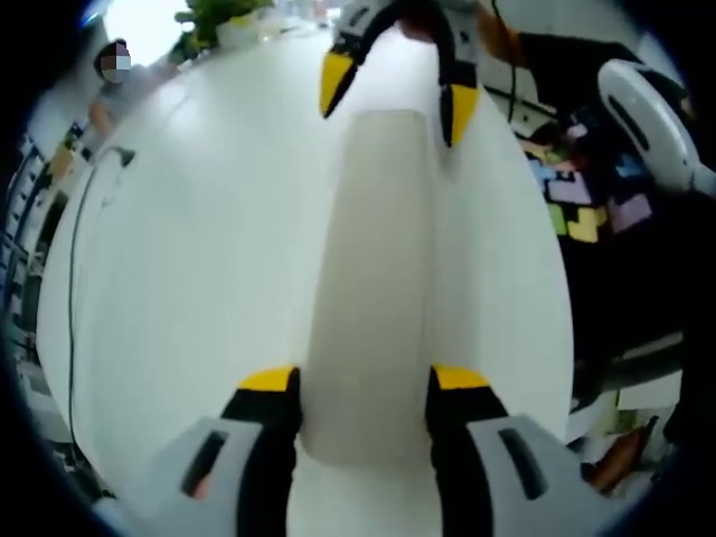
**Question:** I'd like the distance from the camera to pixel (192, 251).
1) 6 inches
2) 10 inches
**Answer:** 1)

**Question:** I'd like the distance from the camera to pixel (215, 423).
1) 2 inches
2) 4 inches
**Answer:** 1)

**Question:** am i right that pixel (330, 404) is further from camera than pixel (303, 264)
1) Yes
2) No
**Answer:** 2)

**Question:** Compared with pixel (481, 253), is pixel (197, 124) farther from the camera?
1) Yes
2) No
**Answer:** 1)

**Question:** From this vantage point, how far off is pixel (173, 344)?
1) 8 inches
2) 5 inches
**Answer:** 2)

